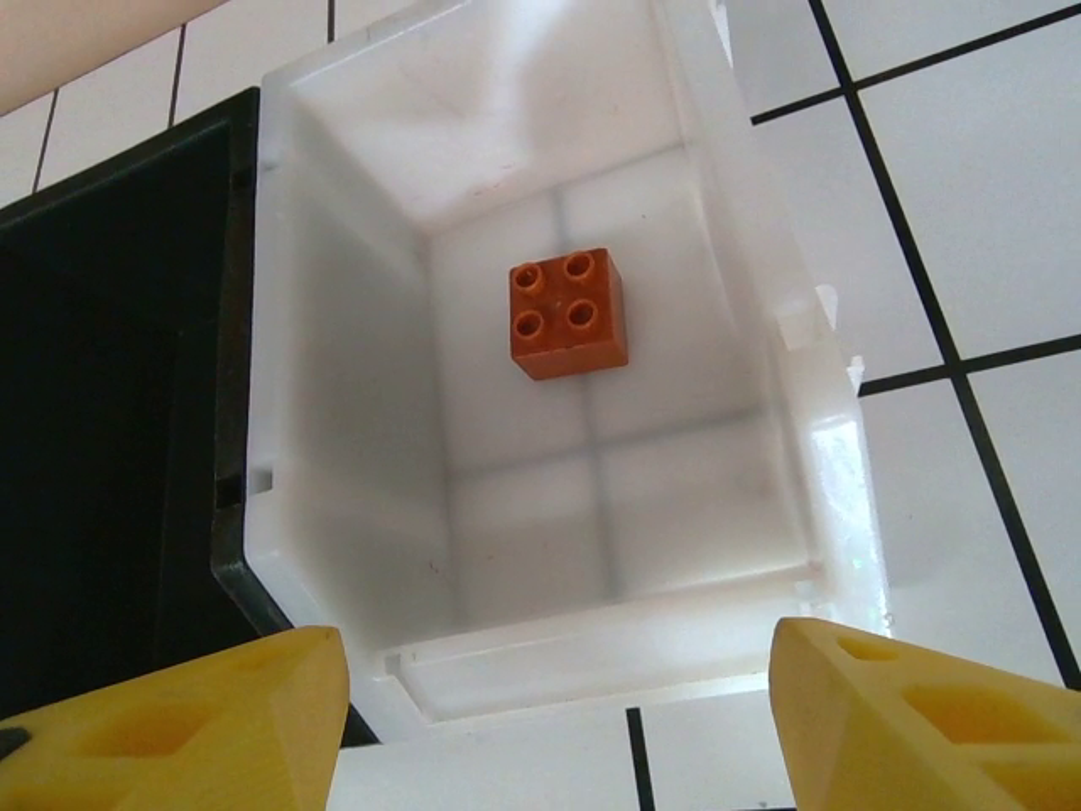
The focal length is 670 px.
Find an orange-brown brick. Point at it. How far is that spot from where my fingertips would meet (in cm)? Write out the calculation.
Where the fingertips would meet: pixel (554, 658), depth ≈ 9.3 cm
Orange-brown brick: pixel (568, 330), depth ≈ 19.4 cm
Forward = object depth - fingertip depth = 19.4 - 9.3 = 10.1 cm
Right of the fingertips ≈ 0.6 cm
Down from the fingertips ≈ -5.8 cm
Total distance = √(forward² + right² + down²) = √(10.1² + 0.6² + (-5.8)²) = 11.7 cm
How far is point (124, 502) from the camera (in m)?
0.238
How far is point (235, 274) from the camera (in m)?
0.169
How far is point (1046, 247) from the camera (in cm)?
17.6
